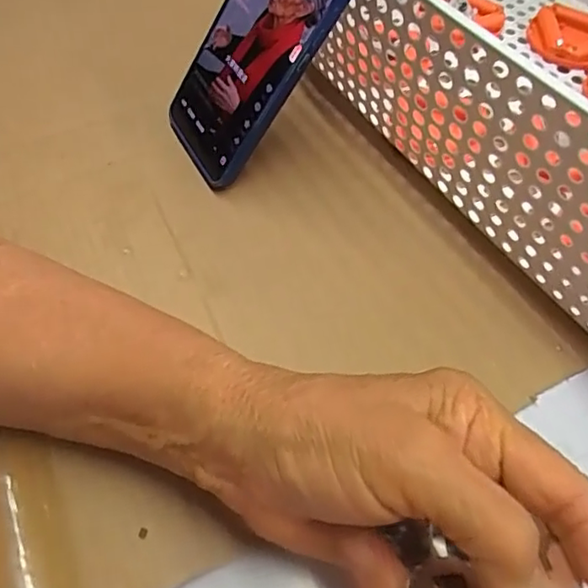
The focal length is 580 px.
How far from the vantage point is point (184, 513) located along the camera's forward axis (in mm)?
260

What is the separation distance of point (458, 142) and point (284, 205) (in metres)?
0.106

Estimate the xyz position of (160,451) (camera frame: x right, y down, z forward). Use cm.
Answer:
(-5.0, 5.7, 22.6)

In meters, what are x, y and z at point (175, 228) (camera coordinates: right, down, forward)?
(-0.069, -0.038, 0.329)

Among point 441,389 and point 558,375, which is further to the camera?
point 558,375

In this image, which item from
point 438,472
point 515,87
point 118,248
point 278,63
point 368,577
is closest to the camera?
point 438,472

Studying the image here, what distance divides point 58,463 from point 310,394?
132mm

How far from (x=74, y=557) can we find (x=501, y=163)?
0.842ft

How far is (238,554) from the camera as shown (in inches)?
10.09

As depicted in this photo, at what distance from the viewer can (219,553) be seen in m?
0.256

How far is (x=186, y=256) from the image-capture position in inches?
12.69

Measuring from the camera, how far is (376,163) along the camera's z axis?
1.195ft

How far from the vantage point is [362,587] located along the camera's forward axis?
20.6 centimetres

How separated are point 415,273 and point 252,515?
0.530 ft

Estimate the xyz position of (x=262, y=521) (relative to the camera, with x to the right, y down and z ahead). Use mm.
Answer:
(-12, 77, 217)

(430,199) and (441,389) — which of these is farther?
(430,199)

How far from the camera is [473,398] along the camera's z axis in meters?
0.214

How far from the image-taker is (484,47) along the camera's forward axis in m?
0.241

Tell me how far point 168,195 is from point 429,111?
0.158m

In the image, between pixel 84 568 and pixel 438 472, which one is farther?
pixel 84 568

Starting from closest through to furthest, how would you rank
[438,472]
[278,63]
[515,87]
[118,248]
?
[438,472]
[515,87]
[278,63]
[118,248]

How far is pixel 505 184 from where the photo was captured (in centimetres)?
29.1
